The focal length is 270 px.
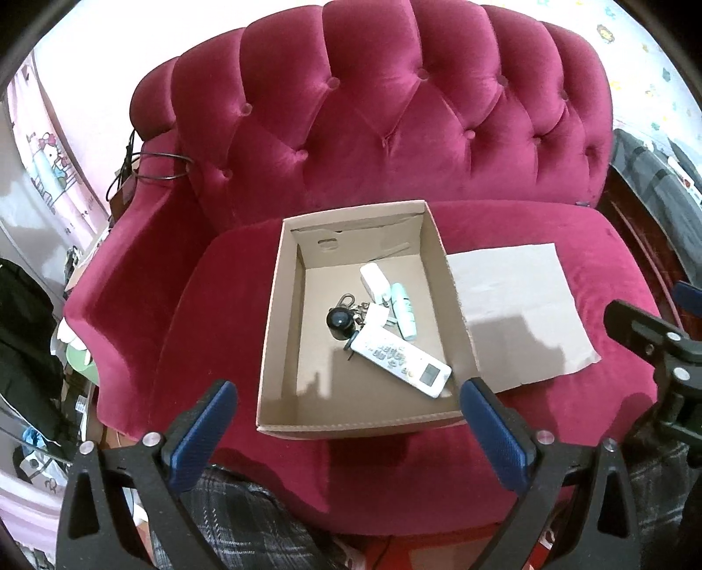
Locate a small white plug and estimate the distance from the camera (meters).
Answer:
[375,316], 0.365 meters

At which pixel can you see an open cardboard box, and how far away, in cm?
(281,307), 32.3 cm

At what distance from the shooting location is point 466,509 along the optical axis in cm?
22.5

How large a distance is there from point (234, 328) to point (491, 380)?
0.404 meters

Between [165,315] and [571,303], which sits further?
[165,315]

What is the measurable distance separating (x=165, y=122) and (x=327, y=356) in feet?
2.114

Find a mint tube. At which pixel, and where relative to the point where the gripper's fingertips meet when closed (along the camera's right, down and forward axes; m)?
(404, 310), offset (0.083, -0.022, 0.238)

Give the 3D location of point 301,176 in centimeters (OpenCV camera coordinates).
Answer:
(-9.2, -26.6, 52.3)

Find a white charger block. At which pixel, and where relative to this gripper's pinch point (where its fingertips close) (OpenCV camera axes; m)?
(373, 280), offset (0.041, -0.064, 0.256)

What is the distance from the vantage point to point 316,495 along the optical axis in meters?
0.268

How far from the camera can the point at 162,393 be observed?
37.7 cm

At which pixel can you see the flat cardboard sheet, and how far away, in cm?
(518, 307), 35.7 cm

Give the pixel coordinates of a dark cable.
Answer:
(153,166)

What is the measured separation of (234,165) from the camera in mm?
504

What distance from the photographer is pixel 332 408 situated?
330 mm

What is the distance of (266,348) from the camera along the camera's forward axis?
0.271m

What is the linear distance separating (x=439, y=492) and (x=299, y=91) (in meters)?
0.683

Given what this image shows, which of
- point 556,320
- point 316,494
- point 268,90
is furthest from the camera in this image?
point 268,90

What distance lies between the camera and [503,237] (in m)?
0.437

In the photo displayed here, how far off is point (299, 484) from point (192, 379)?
244 millimetres

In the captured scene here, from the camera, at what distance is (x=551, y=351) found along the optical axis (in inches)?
12.07

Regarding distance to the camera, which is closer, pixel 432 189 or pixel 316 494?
pixel 316 494

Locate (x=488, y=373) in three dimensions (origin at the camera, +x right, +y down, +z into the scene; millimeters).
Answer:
(194, 97, 317)
